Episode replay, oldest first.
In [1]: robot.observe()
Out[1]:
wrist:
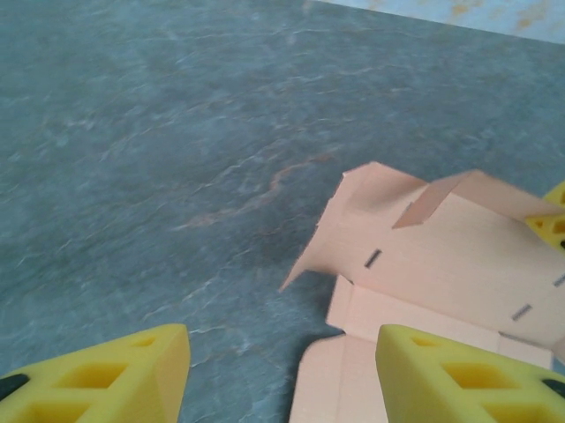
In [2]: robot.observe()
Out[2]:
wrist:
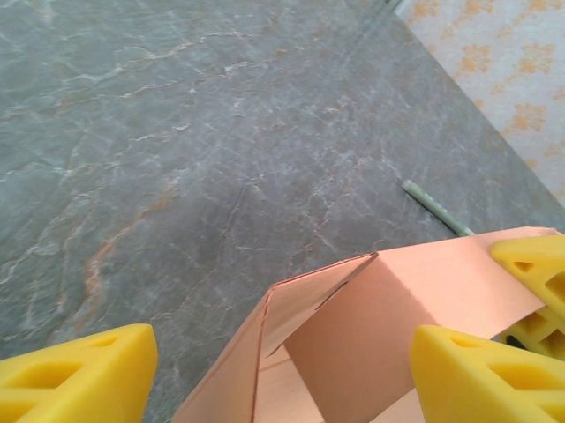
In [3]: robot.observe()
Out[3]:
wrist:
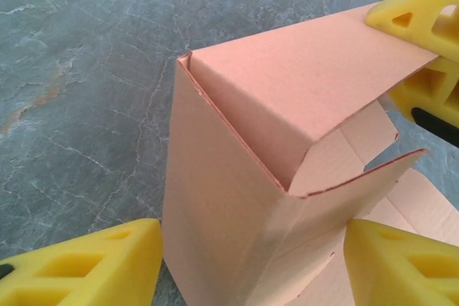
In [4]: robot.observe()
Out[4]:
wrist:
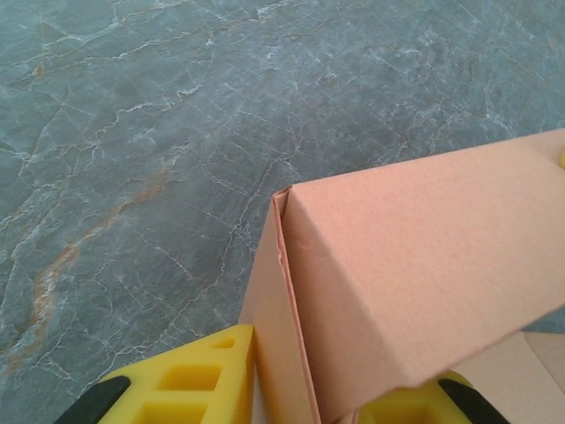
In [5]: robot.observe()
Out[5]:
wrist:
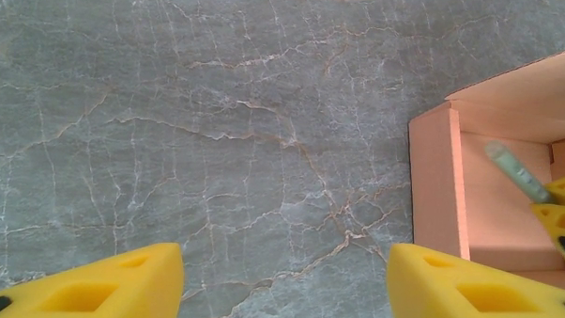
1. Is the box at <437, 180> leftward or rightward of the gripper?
right
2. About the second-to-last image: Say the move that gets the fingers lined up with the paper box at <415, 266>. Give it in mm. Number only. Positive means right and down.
[22, -38]
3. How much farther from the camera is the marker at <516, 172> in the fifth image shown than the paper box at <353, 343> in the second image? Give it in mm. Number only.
109
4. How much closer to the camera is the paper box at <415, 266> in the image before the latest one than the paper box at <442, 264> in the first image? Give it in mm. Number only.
206
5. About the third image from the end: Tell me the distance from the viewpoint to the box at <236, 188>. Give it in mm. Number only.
69
